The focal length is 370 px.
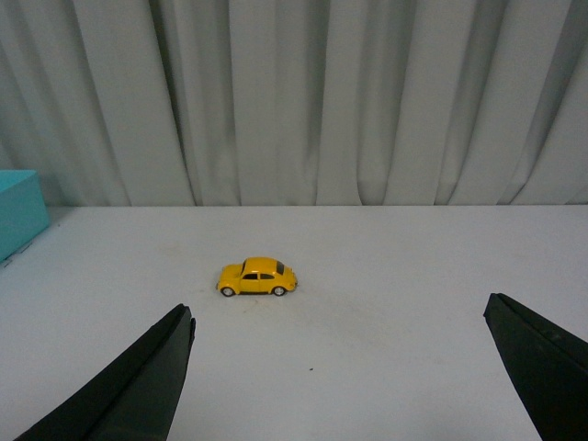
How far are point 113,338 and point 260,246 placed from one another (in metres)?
0.244

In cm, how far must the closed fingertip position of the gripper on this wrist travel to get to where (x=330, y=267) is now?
43.7

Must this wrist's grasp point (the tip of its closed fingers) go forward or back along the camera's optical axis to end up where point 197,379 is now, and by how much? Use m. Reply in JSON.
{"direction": "forward", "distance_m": 0.274}

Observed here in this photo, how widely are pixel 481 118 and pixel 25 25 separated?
681 millimetres

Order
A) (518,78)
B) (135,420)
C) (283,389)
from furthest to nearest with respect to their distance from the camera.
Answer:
(518,78) > (283,389) > (135,420)

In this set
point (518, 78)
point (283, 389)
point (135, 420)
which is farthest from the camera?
point (518, 78)

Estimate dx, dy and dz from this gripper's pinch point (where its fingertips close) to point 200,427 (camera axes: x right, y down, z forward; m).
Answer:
(-0.093, 0.163, 0.231)

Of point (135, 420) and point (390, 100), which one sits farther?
point (390, 100)

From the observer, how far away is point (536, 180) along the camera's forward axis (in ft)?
2.063

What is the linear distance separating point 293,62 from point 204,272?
33.1 cm

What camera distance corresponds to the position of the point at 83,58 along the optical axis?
1.762ft

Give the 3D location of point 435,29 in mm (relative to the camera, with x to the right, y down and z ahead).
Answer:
(194, -269, 499)

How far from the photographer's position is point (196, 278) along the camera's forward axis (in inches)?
20.23

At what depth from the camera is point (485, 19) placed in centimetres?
50.5

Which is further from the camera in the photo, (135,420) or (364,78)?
(364,78)

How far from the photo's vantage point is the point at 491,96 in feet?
1.795

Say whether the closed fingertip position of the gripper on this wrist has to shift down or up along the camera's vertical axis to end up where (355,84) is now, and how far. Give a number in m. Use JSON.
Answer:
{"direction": "up", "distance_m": 0.229}

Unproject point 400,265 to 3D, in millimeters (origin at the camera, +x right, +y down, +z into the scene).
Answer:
(156, 60, 538)

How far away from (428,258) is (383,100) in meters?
0.255

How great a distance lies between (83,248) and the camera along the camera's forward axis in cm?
58.2

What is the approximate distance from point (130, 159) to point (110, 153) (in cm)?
4.4

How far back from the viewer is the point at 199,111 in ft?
1.856

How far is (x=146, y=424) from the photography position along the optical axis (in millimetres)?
76

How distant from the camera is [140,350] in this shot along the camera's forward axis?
79 millimetres

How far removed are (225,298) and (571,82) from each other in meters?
0.589

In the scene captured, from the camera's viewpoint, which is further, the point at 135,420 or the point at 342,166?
the point at 342,166

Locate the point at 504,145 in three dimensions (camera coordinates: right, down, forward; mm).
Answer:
(340, -128, 587)
